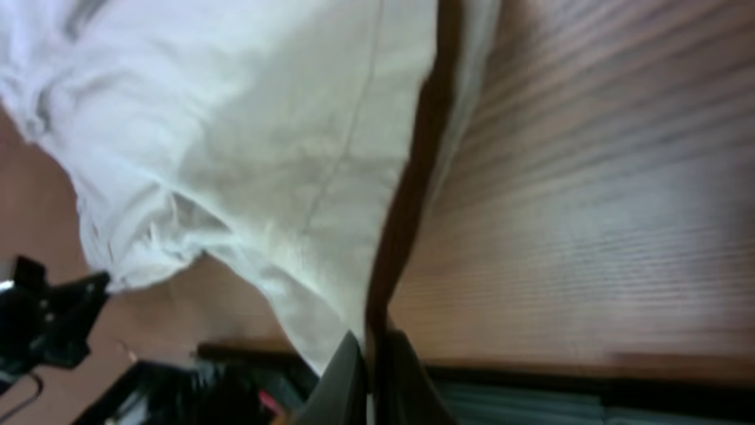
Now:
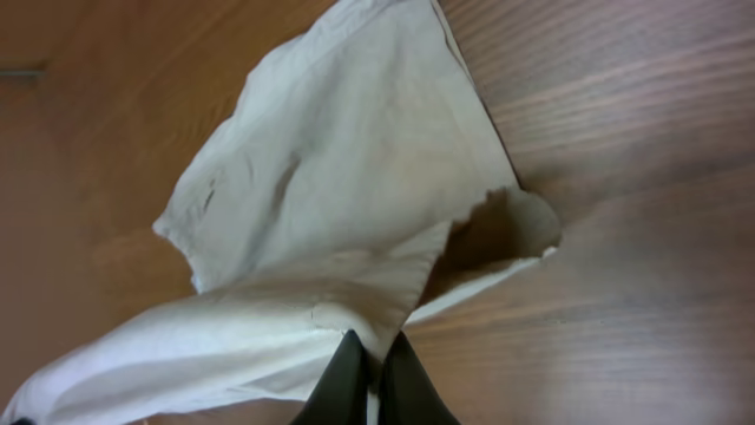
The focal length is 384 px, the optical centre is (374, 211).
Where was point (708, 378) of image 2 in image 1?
[675, 124]
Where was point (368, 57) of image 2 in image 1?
out of view
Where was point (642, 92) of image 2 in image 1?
out of view
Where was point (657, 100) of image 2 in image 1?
out of view
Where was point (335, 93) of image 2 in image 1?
out of view
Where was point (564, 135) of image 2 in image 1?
out of view
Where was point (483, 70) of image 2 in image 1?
out of view
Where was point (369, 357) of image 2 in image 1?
on the gripper
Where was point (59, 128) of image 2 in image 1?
out of view
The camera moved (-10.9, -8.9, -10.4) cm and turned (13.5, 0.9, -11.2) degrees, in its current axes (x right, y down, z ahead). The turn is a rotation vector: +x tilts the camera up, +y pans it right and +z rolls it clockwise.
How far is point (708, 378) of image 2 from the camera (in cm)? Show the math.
In image 1: (675, 124)
Lens distortion: small
With the camera's turn undone = (675, 124) rotated by (-13.5, -0.9, 11.2) degrees = (665, 274)
Parallax in y = 274 - 378 = -104 px
Pixels from centre = 274 - 211 = 63 px
Depth = (focal length * move down - pixels from centre * move ahead) / parallax = (384 * (-8.9) - 63 * (-10.4)) / (-104) = (-3417.6 - (-655.2)) / (-104) = -2762.4 / (-104) = 26.6 cm
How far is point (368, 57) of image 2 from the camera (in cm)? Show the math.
In image 1: out of view, so can't triangulate
Estimated depth ≈ 35.2 cm
